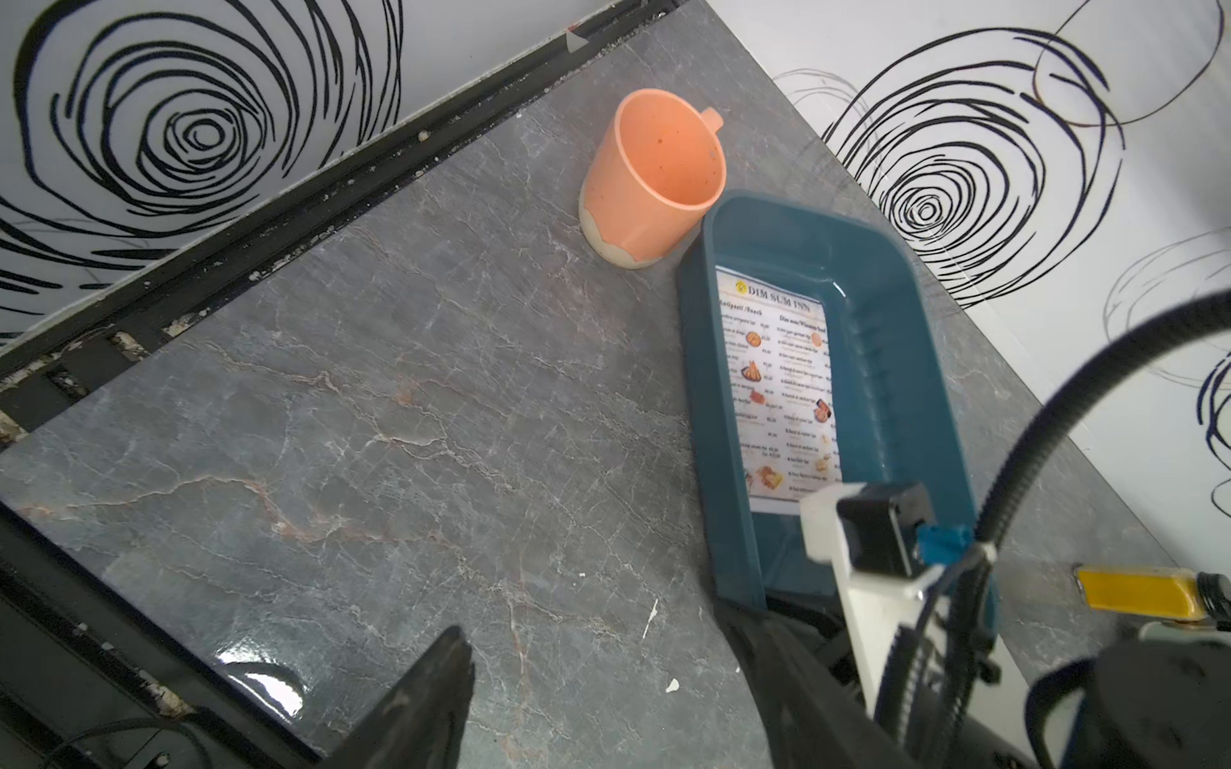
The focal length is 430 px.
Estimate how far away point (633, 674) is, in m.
0.292
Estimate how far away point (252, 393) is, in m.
0.248
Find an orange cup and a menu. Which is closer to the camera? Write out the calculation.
Orange cup: at (626, 201), depth ≈ 29.4 cm
Menu: at (776, 334), depth ≈ 41.0 cm
Compare the depths: 29.4 < 41.0
Closer to the camera: orange cup
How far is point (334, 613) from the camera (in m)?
0.238
